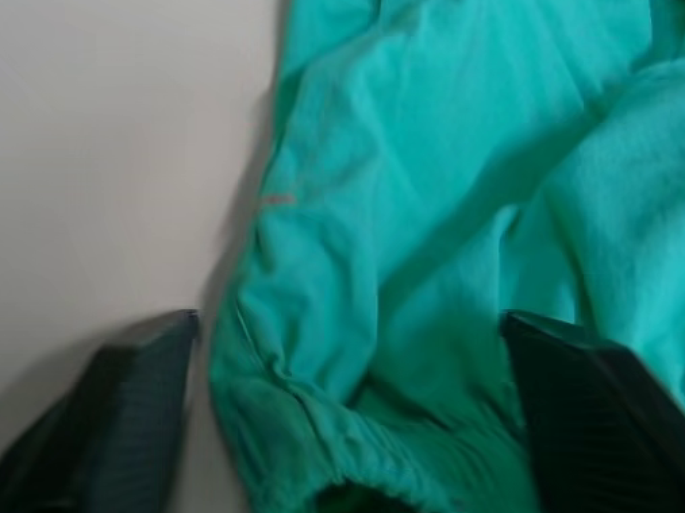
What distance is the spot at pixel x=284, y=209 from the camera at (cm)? 10.2 centimetres
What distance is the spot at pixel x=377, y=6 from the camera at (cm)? 14.2 centimetres
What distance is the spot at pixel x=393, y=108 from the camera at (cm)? 12.5 centimetres
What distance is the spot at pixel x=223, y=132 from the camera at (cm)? 11.7 centimetres
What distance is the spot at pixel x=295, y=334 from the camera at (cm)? 9.0 centimetres
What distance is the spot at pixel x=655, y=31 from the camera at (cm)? 21.1 centimetres
